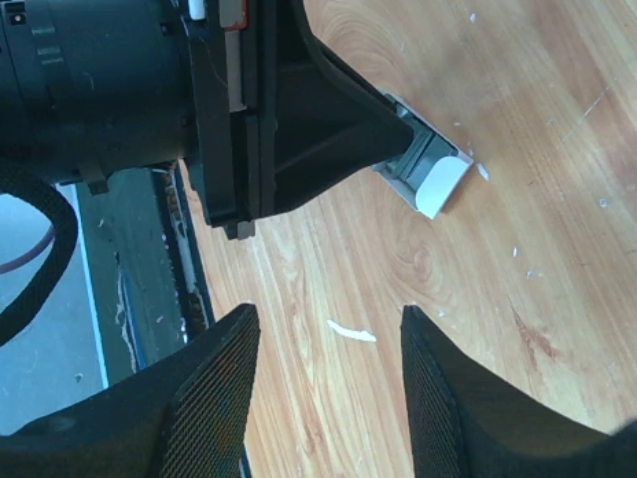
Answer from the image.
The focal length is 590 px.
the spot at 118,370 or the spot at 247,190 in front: spot at 247,190
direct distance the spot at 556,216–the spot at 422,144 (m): 0.070
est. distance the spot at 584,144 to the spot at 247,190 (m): 0.129
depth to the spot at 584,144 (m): 0.222
